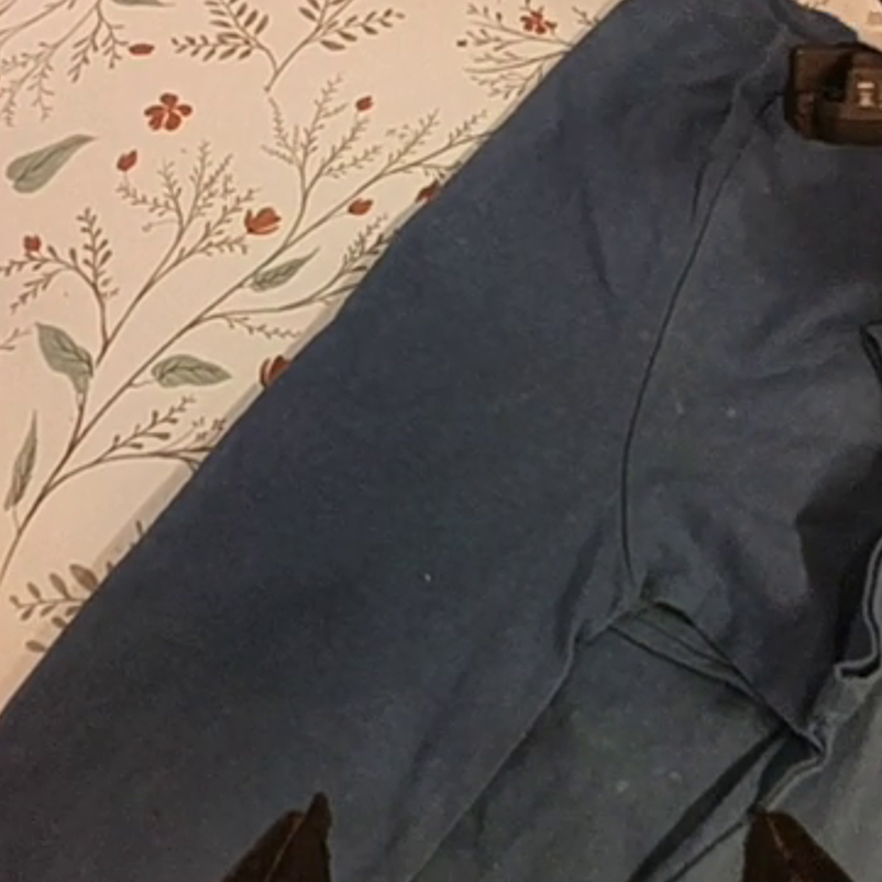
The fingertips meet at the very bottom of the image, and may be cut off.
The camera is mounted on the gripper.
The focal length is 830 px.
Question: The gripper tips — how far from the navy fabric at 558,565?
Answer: 12.5 cm

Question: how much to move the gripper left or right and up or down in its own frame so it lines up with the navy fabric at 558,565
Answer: right by 0.6 cm; down by 3.8 cm

